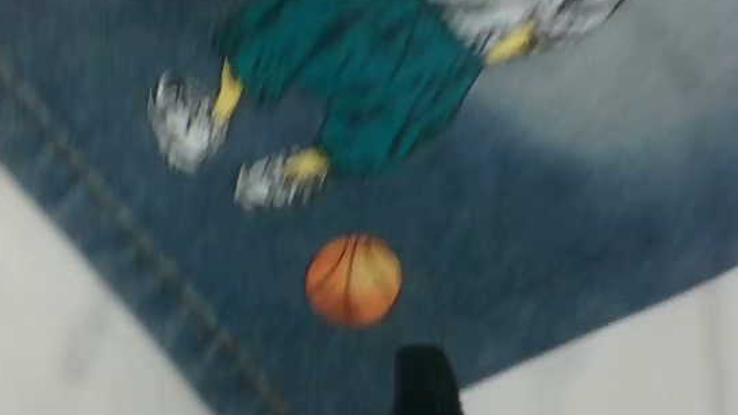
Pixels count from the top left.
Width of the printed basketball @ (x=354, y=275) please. That'd be about 27 millimeters.
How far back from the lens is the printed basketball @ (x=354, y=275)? Roughly 239 millimeters.
